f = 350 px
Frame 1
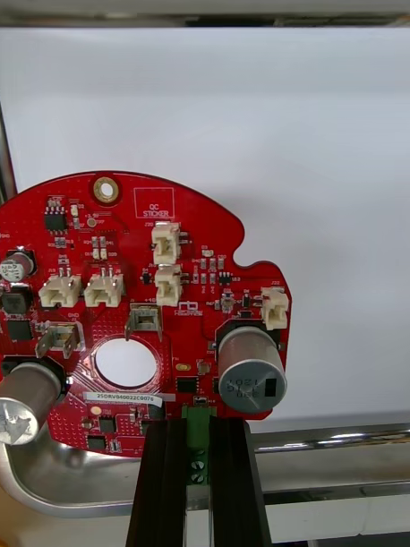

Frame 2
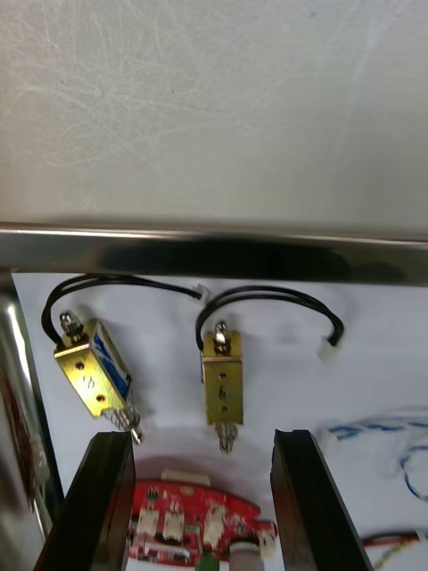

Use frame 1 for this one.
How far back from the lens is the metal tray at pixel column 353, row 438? 21.6 cm.
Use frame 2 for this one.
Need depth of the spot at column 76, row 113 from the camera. 10.0 cm.
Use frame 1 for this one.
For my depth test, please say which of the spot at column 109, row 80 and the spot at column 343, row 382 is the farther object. The spot at column 343, row 382.
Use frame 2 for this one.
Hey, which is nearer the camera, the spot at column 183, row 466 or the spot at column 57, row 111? The spot at column 57, row 111.
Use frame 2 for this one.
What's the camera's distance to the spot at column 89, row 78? 9.6 cm.
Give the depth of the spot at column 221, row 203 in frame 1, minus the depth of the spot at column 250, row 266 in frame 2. 7.6 cm.
